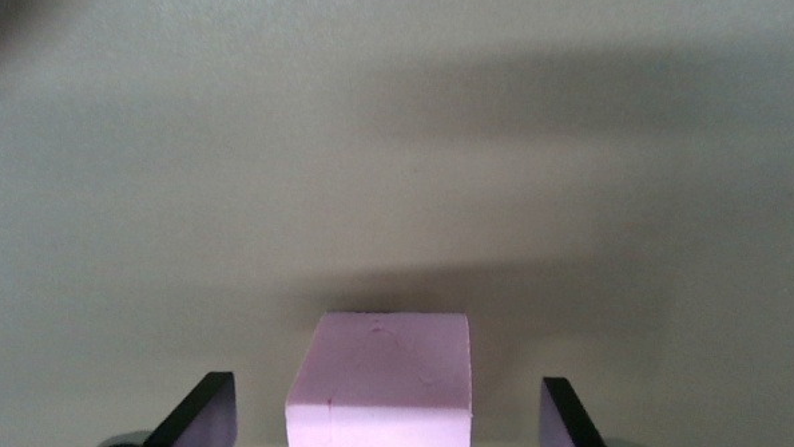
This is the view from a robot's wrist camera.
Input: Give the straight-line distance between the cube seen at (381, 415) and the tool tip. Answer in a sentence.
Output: From the end effector fingertips to the cube seen at (381, 415) it is 0.014 m.
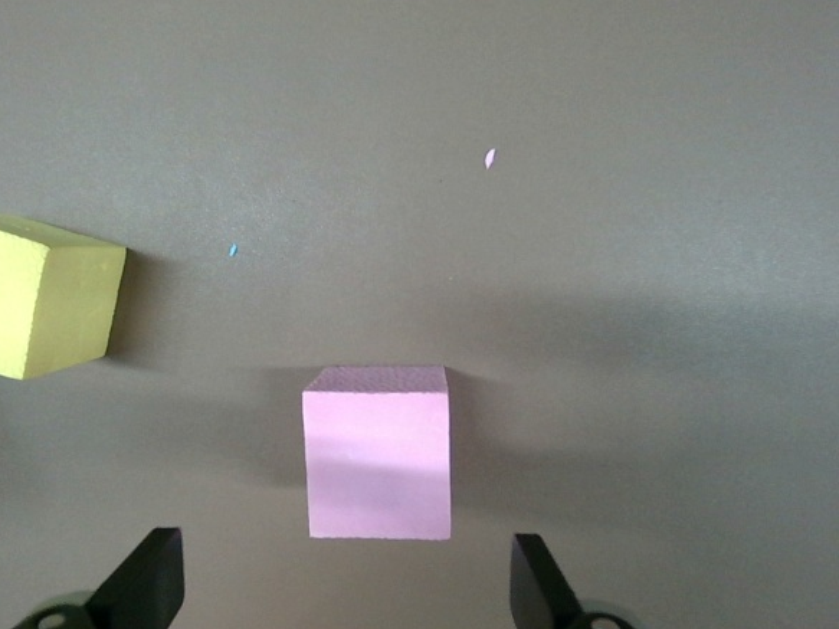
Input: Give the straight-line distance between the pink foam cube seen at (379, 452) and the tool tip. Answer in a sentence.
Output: From the end effector fingertips to the pink foam cube seen at (379, 452) it is 0.069 m.
